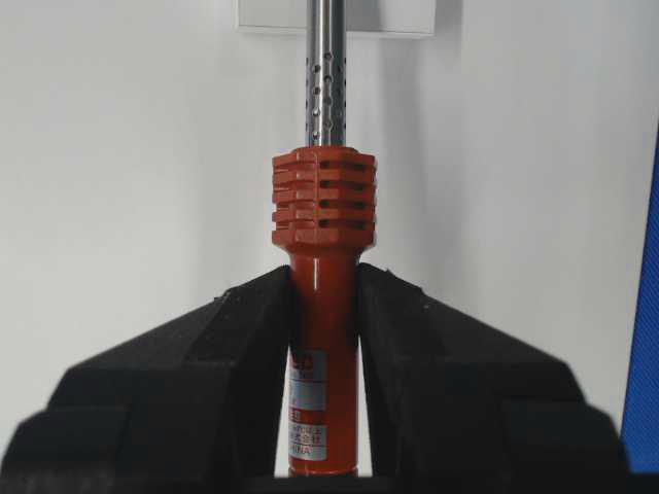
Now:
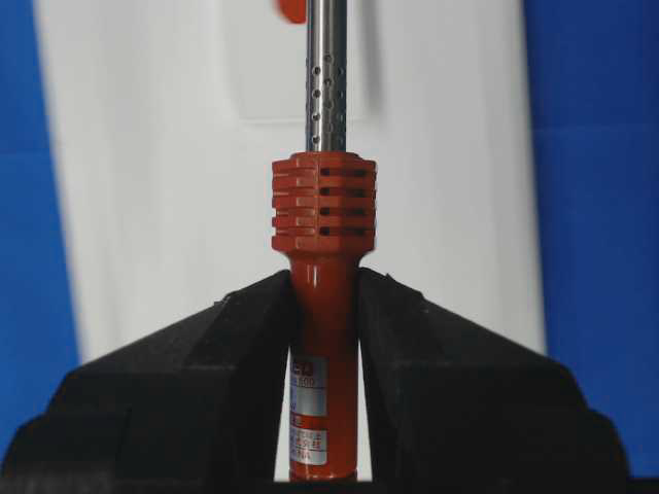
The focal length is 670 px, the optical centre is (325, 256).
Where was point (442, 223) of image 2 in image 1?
[497, 202]
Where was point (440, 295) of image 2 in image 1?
[483, 306]
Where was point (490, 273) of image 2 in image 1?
[559, 277]
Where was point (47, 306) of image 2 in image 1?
out of view
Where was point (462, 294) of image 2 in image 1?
[516, 306]
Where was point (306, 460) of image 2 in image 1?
moved
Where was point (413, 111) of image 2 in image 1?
[471, 27]
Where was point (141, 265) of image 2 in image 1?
[43, 240]
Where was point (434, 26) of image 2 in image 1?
out of view
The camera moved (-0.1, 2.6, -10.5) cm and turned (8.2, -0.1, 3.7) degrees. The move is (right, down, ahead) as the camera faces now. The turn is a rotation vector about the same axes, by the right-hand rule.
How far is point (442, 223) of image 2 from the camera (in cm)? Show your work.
Match in image 1: (497, 202)
Lens distortion: small
Corrected for the turn = (497, 202) rotated by (-8.2, 0.1, -3.7) degrees = (497, 287)
Parallax in y = 287 - 223 = 64 px
Pixels from centre = 287 - 256 = 31 px
Depth = (focal length * move down - pixels from centre * move ahead) / parallax = (670 * 2.6 - 31 * (-10.5)) / 64 = (1742 - (-325.5)) / 64 = 2067.5 / 64 = 32.3 cm
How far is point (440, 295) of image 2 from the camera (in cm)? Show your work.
Match in image 1: (483, 306)
Lens distortion: small
Corrected for the turn = (483, 306) rotated by (-8.2, 0.1, -3.7) degrees = (494, 393)
Parallax in y = 393 - 295 = 98 px
Pixels from centre = 393 - 256 = 137 px
Depth = (focal length * move down - pixels from centre * move ahead) / parallax = (670 * 2.6 - 137 * (-10.5)) / 98 = (1742 - (-1438.5)) / 98 = 3180.5 / 98 = 32.5 cm
